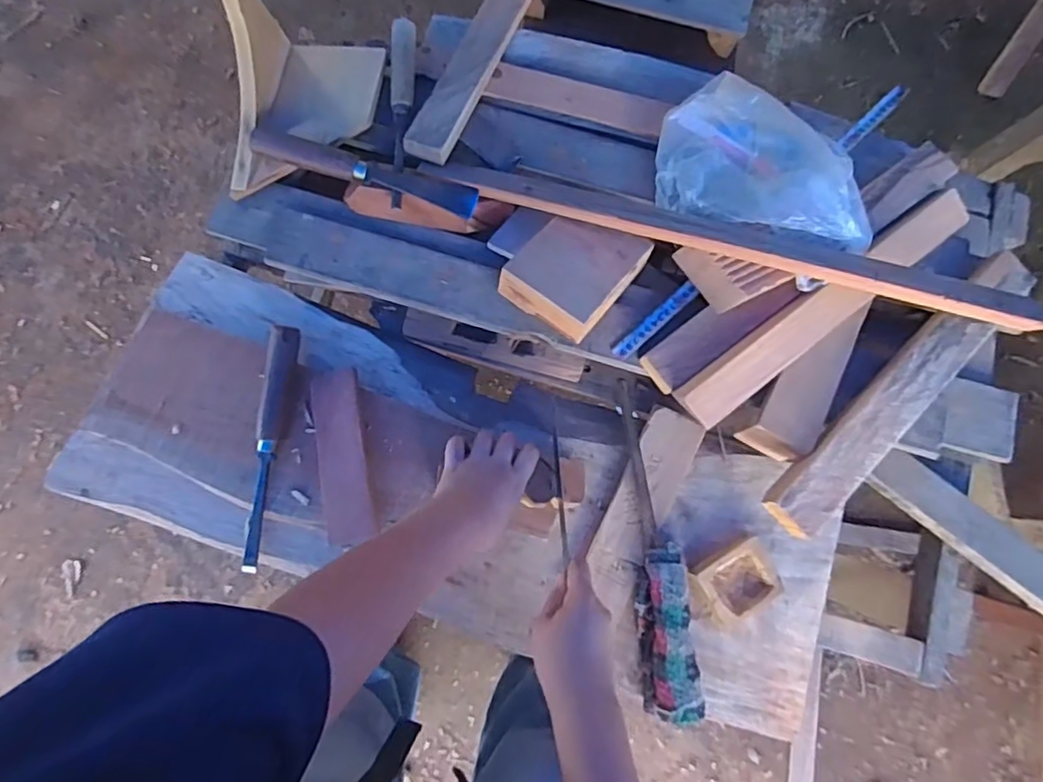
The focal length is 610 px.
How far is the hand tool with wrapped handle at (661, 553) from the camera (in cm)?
66.2
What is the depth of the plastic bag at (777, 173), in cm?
68.2
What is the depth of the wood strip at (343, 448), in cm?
66.0
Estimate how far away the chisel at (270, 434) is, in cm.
66.3
